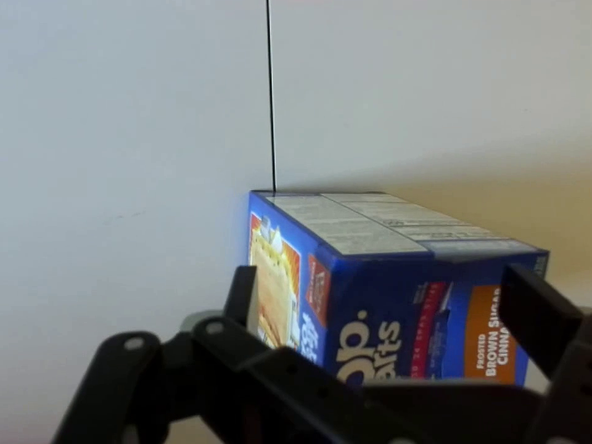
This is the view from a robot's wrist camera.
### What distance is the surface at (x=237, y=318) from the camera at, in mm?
Roughly 124 millimeters.

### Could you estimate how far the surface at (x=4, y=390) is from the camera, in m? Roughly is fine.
Around 0.25 meters.

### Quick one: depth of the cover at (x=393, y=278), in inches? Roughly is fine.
About 7 inches.

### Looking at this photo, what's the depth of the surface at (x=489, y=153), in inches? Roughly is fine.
13 inches from the camera.

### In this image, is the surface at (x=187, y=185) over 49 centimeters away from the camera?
No

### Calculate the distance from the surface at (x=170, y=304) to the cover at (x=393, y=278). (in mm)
About 157 millimeters apart.

